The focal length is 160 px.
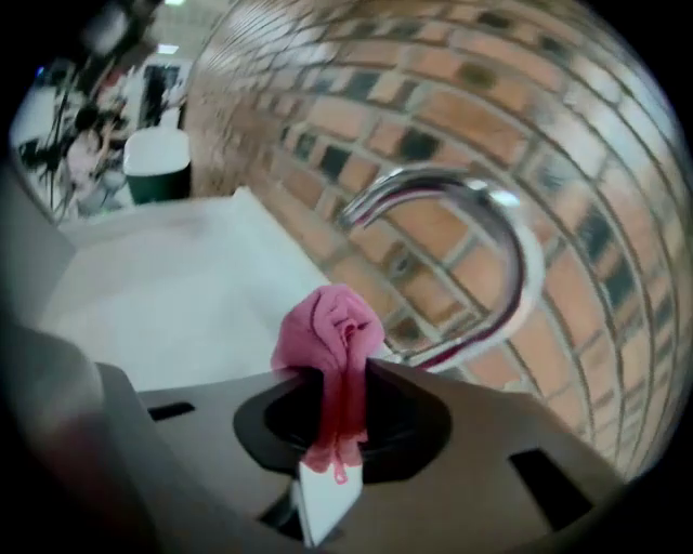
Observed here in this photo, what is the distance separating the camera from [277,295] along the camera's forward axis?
246 mm

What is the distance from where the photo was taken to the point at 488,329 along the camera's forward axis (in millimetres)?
88

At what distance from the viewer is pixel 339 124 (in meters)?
0.180

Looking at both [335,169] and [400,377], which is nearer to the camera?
[400,377]

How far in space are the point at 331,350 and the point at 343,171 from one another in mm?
216

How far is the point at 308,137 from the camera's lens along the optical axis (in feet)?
0.706

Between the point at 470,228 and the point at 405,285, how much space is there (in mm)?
98

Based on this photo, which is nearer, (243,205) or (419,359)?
(419,359)

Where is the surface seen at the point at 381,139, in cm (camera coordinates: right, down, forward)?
(4.2, -16.2, 15.9)

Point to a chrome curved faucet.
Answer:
[530, 268]

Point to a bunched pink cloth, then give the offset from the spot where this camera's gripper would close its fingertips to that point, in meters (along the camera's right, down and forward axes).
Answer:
(328, 331), offset (-0.004, -0.018, -0.010)

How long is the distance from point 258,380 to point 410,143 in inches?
9.35

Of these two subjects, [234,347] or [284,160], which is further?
[284,160]

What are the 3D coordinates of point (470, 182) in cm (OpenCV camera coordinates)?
(6.5, -4.9, 6.7)

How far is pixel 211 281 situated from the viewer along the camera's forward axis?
0.222 meters

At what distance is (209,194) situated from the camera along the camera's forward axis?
0.623 metres

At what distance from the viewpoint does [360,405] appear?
0.080m

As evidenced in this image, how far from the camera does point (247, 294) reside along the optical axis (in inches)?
9.16

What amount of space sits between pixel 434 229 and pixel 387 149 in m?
0.109
